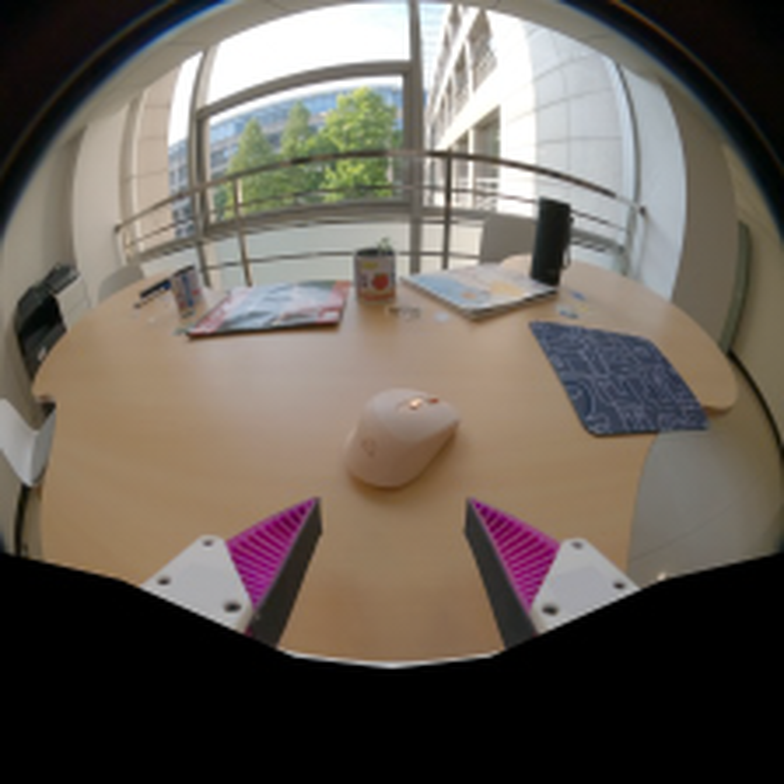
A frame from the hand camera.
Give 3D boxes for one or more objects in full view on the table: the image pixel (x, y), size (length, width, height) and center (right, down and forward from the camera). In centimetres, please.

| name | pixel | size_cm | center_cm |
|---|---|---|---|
| beige computer mouse | [393, 435] | [9.4, 6.4, 3.9] | [0.6, 3.7, 25.5] |

